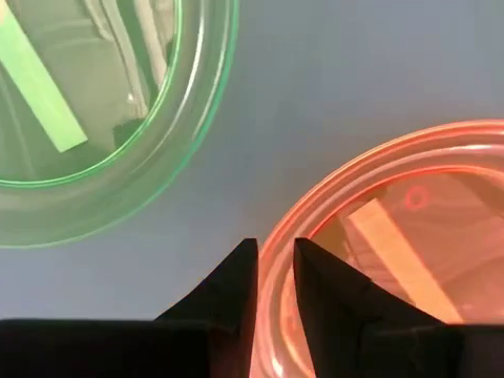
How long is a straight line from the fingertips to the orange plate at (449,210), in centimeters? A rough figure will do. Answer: 7 centimeters
